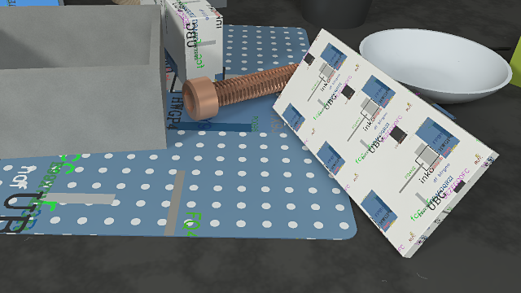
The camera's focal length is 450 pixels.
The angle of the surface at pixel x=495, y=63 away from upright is 33 deg.
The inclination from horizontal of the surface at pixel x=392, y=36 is 57 deg.
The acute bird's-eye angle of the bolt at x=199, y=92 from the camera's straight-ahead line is 57 deg.
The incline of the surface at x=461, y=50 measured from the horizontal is 51 deg.
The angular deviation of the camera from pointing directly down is 54 deg.
